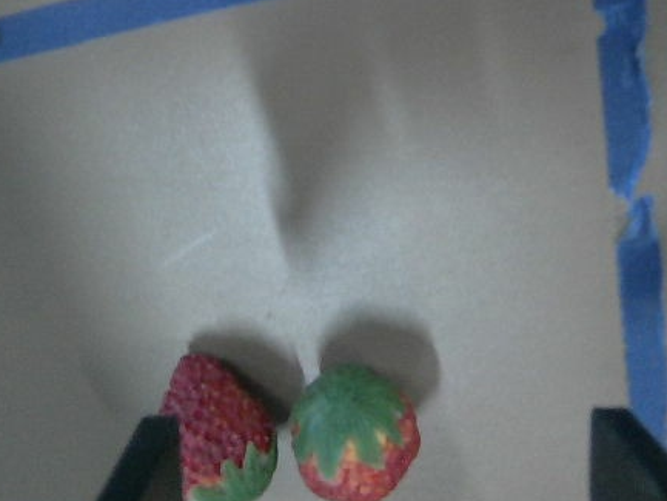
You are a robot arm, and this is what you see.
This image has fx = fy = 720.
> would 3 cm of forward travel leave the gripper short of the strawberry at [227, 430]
Nope.
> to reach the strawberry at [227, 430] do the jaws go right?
Nope.
